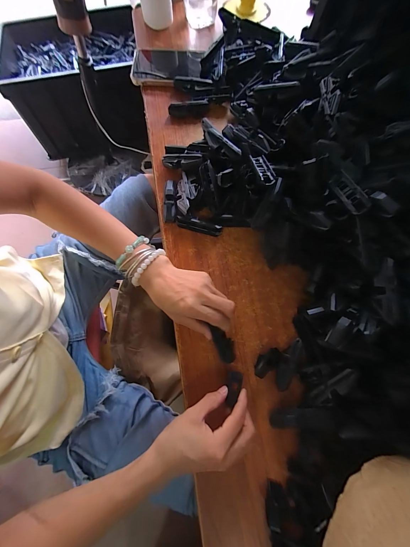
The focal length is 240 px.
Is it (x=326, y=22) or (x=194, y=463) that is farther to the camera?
(x=326, y=22)

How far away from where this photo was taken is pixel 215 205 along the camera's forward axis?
37.3 centimetres

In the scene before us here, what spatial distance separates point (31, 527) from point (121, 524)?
0.75 meters

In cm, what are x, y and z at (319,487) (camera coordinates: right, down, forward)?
(13.8, 25.8, 28.9)

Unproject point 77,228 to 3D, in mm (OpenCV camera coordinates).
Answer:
(-170, -60, 320)

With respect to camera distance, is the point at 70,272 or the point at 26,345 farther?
the point at 70,272

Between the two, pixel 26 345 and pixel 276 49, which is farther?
pixel 276 49

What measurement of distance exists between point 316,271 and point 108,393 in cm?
39.1

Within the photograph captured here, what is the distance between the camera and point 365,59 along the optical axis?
0.32m

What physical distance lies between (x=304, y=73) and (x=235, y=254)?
0.938ft

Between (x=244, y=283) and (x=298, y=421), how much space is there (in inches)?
7.65

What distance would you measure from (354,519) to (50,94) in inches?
49.03

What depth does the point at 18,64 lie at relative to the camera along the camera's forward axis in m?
0.91

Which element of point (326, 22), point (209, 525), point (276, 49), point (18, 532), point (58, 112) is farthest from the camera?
point (58, 112)

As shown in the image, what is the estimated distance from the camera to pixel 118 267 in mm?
323

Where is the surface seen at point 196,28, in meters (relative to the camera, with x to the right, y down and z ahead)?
(-0.018, -0.526, 0.515)

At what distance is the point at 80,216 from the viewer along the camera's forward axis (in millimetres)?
311

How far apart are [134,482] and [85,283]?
0.33 m

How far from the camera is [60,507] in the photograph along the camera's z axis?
0.870 feet

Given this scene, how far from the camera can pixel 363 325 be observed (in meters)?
0.26

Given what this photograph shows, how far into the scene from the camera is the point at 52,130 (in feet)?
3.19

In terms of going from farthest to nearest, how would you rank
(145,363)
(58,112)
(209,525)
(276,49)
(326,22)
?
(58,112) > (145,363) > (276,49) > (326,22) > (209,525)

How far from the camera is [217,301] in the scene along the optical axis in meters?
0.29
